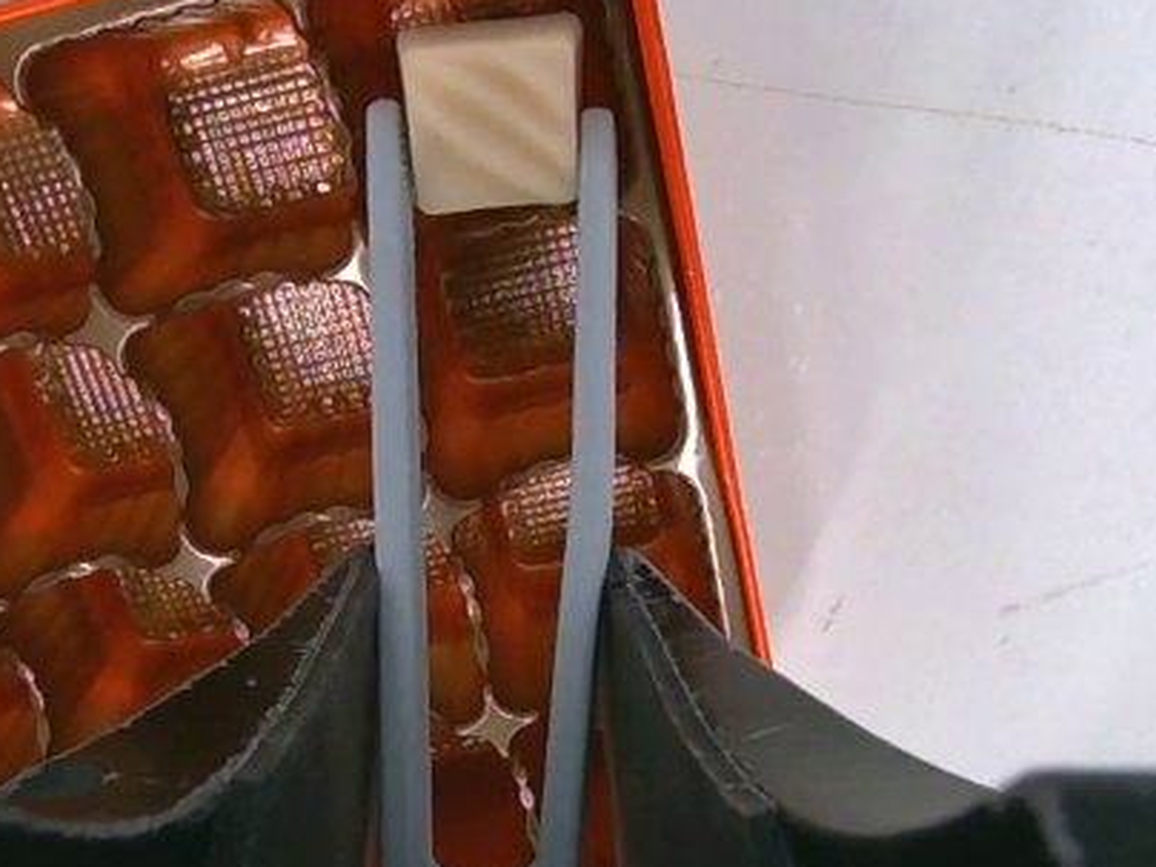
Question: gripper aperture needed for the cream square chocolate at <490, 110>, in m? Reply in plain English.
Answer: The cream square chocolate at <490, 110> is approximately 0.021 metres in width.

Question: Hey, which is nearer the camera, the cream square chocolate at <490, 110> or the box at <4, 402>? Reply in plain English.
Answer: Comparing how far the cream square chocolate at <490, 110> and the box at <4, 402> are from the camera, the nearer is the cream square chocolate.

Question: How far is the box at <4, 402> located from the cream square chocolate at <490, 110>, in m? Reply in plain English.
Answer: The segment joining the box at <4, 402> and the cream square chocolate at <490, 110> has a length of 0.101 metres.

